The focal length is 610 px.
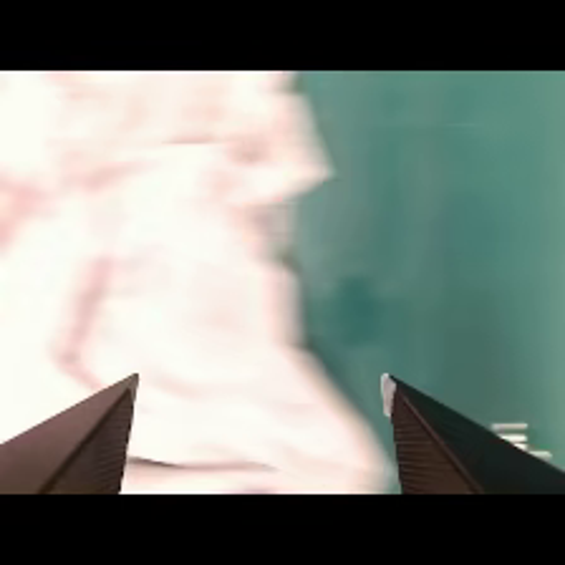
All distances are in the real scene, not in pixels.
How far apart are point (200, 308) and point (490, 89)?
0.17 meters

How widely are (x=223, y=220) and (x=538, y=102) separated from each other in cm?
15.7

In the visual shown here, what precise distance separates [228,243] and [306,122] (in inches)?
2.74

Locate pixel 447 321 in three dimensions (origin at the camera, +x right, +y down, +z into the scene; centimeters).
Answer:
(8.8, 1.4, 29.0)

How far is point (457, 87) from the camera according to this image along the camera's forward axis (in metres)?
0.28

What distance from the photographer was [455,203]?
0.29m

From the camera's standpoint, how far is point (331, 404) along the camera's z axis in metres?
0.30

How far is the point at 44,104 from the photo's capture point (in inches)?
11.95

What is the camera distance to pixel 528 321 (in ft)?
0.94

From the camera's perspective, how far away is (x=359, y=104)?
28.9 cm

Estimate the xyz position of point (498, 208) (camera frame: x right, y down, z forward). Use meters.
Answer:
(0.110, -0.040, 0.285)

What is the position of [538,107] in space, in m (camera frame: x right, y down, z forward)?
(0.127, -0.086, 0.280)

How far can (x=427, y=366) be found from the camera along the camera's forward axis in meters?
0.29

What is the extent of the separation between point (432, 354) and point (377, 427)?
45 mm

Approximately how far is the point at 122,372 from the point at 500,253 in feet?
0.64

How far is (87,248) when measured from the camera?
0.31 metres

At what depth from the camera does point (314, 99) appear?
0.29 meters

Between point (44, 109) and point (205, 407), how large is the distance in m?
0.17
